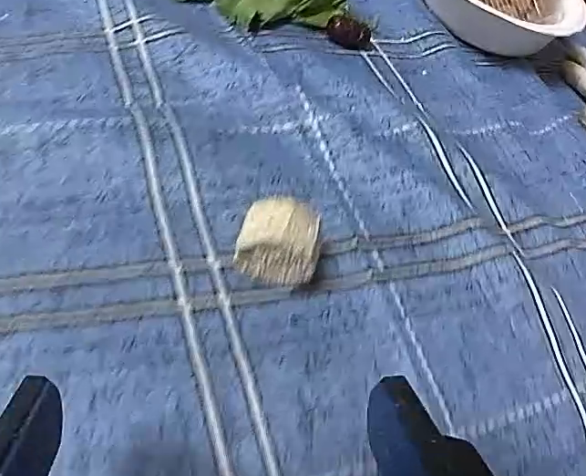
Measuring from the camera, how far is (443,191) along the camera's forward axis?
0.260 meters

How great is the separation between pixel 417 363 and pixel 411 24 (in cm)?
25.5

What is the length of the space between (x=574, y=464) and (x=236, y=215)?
173 millimetres

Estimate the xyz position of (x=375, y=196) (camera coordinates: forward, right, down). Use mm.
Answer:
(252, 37, -19)

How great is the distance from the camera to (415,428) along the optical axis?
99 mm

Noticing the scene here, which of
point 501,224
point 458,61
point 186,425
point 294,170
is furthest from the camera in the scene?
point 458,61

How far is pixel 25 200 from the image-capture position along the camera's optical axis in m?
0.196

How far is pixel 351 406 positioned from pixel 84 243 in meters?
0.111

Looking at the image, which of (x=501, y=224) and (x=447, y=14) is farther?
(x=447, y=14)

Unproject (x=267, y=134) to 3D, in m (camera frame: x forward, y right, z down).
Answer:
(0.255, -0.011, -0.047)

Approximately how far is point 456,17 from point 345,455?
308mm

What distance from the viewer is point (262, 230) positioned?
7.44 inches

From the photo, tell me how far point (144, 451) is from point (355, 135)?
173 millimetres

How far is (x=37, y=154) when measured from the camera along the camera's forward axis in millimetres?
209

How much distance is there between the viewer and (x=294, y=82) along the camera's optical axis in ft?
0.946

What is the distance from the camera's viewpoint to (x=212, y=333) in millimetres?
188

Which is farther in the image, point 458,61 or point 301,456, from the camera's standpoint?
point 458,61

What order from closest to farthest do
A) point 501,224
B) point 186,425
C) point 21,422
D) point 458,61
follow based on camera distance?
1. point 21,422
2. point 186,425
3. point 501,224
4. point 458,61

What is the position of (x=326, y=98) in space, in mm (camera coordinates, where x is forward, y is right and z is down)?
(286, 18, -72)

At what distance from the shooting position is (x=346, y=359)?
19.7 centimetres

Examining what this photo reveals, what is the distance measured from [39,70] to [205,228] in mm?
120

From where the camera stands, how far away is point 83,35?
0.267 m

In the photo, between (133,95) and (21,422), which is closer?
(21,422)
